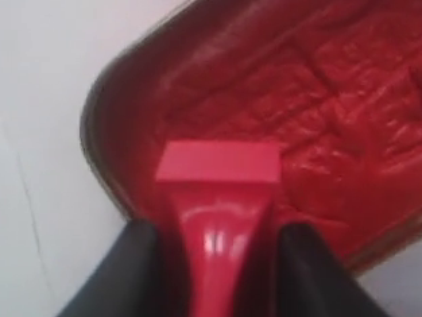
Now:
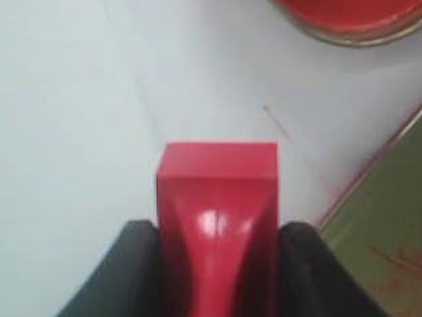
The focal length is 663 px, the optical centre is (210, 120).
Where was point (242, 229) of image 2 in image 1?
moved
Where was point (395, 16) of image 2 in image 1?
hidden
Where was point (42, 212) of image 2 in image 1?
out of view
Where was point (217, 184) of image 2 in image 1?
moved
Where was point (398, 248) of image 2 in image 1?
out of view
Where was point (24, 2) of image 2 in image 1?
out of view
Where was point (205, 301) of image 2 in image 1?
moved
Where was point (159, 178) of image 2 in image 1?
moved
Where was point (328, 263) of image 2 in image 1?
on the gripper
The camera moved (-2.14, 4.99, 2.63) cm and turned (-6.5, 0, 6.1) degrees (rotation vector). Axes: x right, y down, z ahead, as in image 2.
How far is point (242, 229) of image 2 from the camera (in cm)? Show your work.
Match in image 1: it moved, so can't triangulate
Depth ≈ 10.3 cm
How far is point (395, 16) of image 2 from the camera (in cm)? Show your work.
Match in image 1: hidden, so can't triangulate
Depth ≈ 16.4 cm
